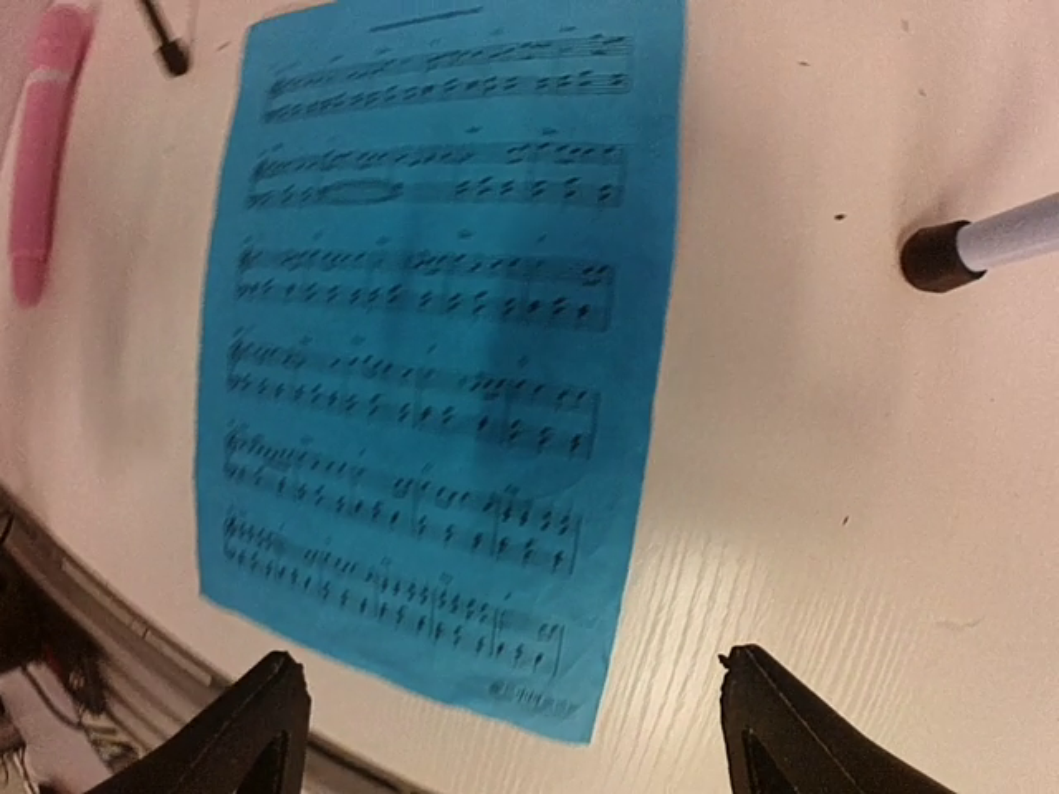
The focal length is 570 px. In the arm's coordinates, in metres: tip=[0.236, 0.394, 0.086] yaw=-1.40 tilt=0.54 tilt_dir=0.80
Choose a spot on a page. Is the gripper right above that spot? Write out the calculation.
Page: at (447, 227)
Going straight down, the gripper lands at: (607, 549)
Error right in the picture ≈ -0.053 m
Error up in the picture ≈ 0.109 m
Picture right, in the arm's axes = (cos(yaw), sin(yaw)) = (cos(-1.40), sin(-1.40)) = (0.170, -0.985)
Picture up, in the arm's axes = (-sin(yaw), cos(yaw)) = (0.985, 0.170)
Move = error right × picture right + error up × picture up = -0.053 × (0.170, -0.985) + 0.109 × (0.985, 0.170) = (0.098, 0.071) m
New position = tip + move = (0.236, 0.394) + (0.098, 0.071) = (0.334, 0.465) m
Distance to move = √(0.098² + 0.071²) = 0.121 m
Lined up (within 0.02 m)? 0.121 ≥ 0.02, so no
